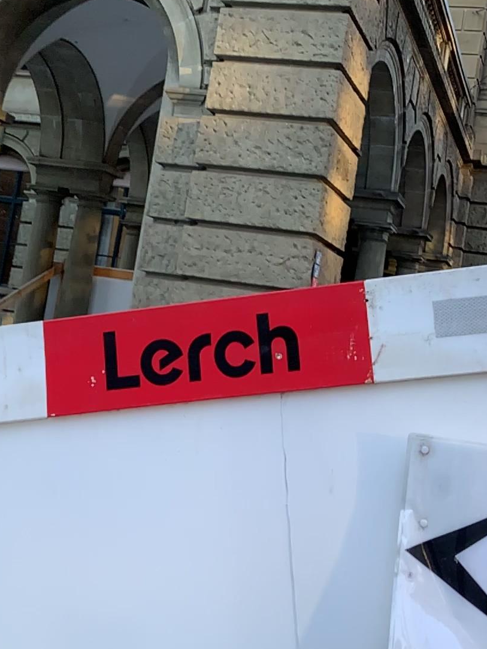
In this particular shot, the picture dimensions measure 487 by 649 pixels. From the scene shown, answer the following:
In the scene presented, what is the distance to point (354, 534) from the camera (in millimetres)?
1345

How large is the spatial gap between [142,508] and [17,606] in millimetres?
246

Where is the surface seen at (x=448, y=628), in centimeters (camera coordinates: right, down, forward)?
(27, 40, 128)

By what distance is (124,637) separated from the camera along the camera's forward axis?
1.43 meters

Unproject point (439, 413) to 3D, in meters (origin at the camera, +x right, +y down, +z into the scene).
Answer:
(0.27, 0.12, 1.33)

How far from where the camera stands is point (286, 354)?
1.37m

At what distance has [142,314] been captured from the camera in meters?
1.45

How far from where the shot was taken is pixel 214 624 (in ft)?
4.58

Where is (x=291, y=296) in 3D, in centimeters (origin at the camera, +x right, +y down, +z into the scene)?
(7, -4, 140)

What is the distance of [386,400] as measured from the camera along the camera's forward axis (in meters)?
1.35

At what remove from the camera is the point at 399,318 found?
4.38ft

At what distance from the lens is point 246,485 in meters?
1.40

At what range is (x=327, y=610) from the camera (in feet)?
4.42
